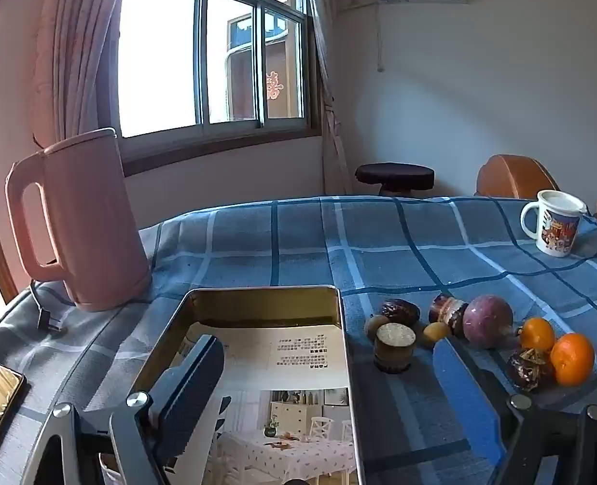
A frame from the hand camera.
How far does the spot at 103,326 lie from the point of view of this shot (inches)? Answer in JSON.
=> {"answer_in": 11.4}
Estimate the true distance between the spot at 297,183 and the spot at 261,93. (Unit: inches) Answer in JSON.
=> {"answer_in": 29.7}
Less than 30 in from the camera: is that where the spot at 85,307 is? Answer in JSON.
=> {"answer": true}
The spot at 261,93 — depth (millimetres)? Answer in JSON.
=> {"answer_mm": 1786}
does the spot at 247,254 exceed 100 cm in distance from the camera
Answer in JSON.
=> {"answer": false}
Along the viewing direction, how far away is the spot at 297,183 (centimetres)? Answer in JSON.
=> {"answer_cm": 225.6}
